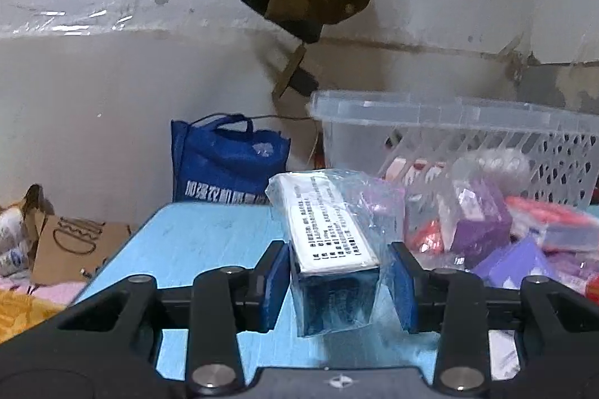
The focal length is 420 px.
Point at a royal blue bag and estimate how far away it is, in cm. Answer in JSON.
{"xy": [219, 164], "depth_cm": 86.2}
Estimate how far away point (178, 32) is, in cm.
89.7
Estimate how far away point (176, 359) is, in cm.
19.7
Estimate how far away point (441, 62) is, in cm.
121.6
